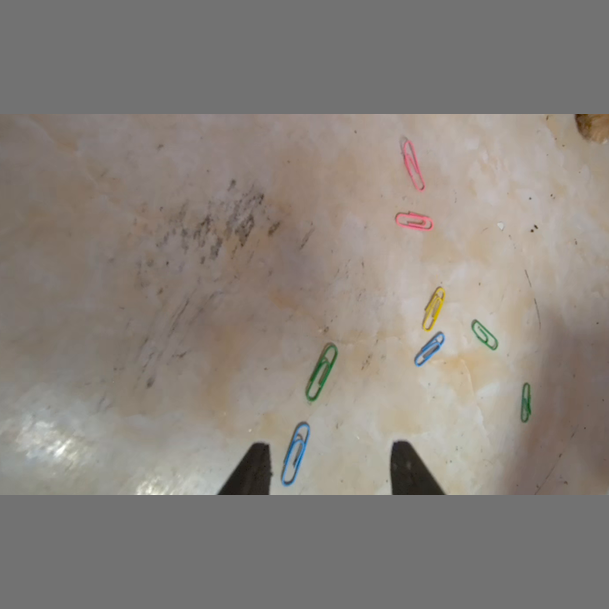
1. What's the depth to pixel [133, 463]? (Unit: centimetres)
12.8 cm
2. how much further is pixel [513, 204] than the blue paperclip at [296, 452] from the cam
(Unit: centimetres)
5.1 cm
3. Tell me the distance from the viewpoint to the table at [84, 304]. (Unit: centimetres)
12.0 cm
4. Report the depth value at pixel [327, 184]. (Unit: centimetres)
15.2 cm
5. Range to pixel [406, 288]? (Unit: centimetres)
17.3 cm
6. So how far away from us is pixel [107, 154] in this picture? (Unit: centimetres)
12.0 cm
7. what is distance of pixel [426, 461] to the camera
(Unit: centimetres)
18.3 cm
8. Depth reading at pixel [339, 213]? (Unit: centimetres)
15.5 cm
